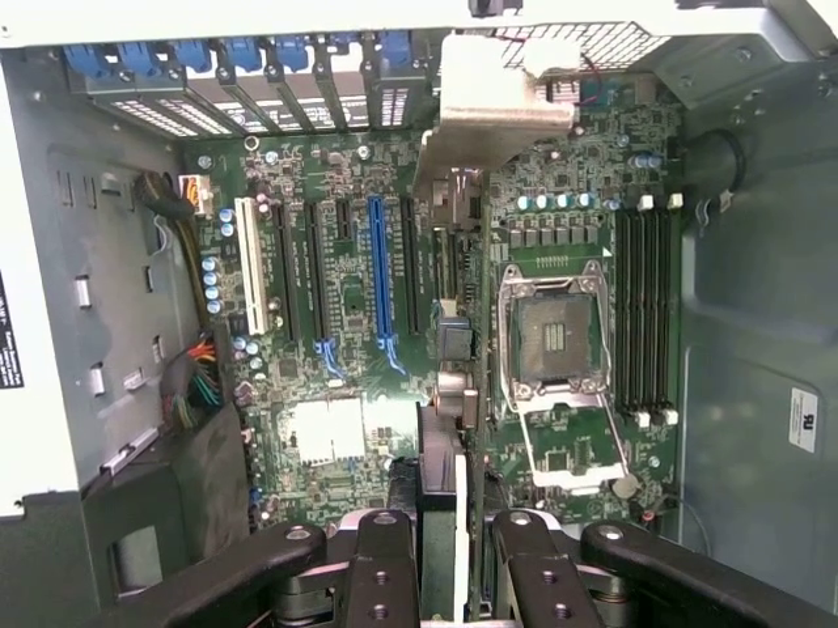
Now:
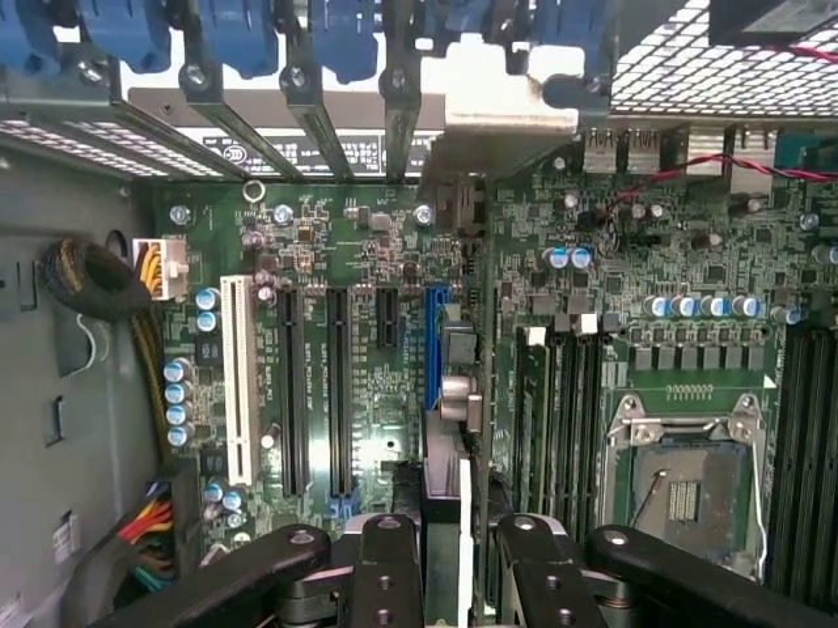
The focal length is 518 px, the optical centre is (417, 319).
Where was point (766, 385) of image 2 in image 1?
[605, 254]
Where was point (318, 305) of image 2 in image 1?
[299, 216]
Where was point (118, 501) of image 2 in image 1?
[181, 341]
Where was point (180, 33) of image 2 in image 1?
[214, 52]
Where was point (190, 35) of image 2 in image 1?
[218, 53]
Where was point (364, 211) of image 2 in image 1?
[324, 152]
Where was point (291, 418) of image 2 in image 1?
[286, 292]
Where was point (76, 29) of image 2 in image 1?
[165, 54]
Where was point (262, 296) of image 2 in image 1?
[262, 209]
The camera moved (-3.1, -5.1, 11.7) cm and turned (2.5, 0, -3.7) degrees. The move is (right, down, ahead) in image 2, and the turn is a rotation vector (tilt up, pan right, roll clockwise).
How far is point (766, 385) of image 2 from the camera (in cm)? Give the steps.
Match in image 1: (605, 254)
Lens distortion: small
Without the rotation = (605, 254) rotated by (-2.5, 0, 3.7) degrees = (607, 289)
Shift in x = 607 − 766 = -159 px
Pixels from centre = 607 − 417 = 190 px
Depth = (focal length × move right − pixels from centre × move ahead) ÷ shift = (518 × (-3.1) − 190 × 11.7) ÷ (-159) = (-1605.8 − 2223) ÷ (-159) = -3828.8 ÷ (-159) = 24.1 cm
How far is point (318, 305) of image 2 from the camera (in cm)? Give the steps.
Match in image 1: (299, 216)
Lens distortion: small
Without the rotation = (299, 216) rotated by (-2.5, 0, 3.7) degrees = (306, 232)
Shift in y = 232 − 305 = -73 px
Pixels from centre = 232 − 319 = -87 px
Depth = (focal length × move down − pixels from centre × move ahead) ÷ shift = (518 × (-5.1) − (-87) × 11.7) ÷ (-73) = (-2641.8 − (-1017.9)) ÷ (-73) = -1623.9 ÷ (-73) = 22.2 cm
